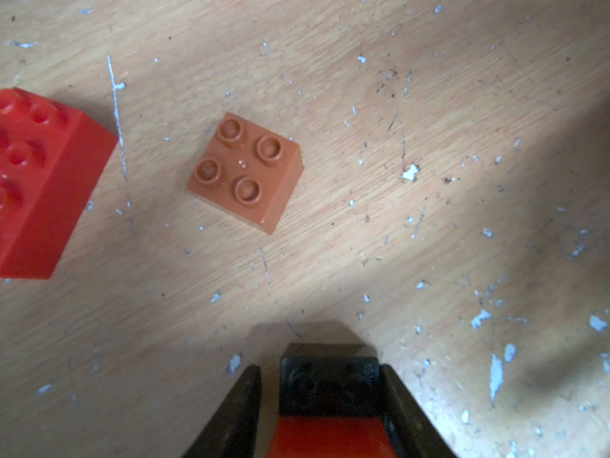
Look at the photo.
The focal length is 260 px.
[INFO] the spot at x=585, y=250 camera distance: 0.100m
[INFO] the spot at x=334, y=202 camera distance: 0.108m
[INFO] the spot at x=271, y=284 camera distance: 0.103m
